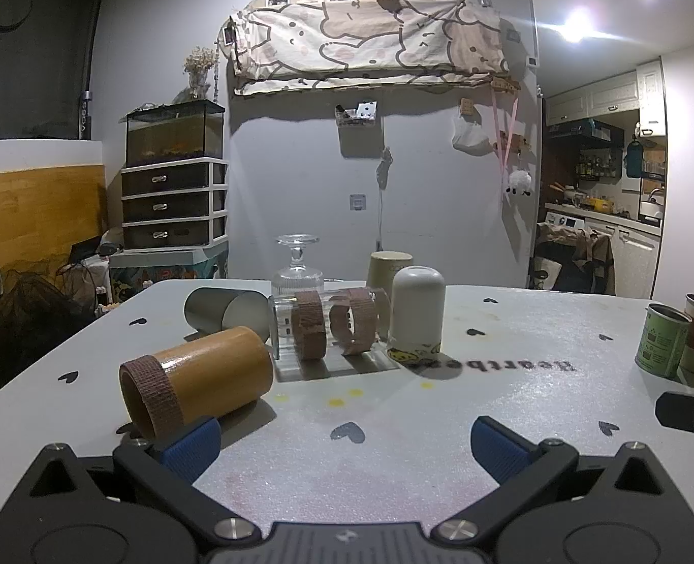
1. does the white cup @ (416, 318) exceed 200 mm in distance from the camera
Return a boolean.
True
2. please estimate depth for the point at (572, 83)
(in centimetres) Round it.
239 cm.
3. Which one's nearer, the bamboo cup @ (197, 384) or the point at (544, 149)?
The bamboo cup @ (197, 384).
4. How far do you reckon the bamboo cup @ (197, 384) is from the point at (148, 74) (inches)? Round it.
57 in.
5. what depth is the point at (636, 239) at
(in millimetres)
1841 mm.
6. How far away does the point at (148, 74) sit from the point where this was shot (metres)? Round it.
1.18 m.
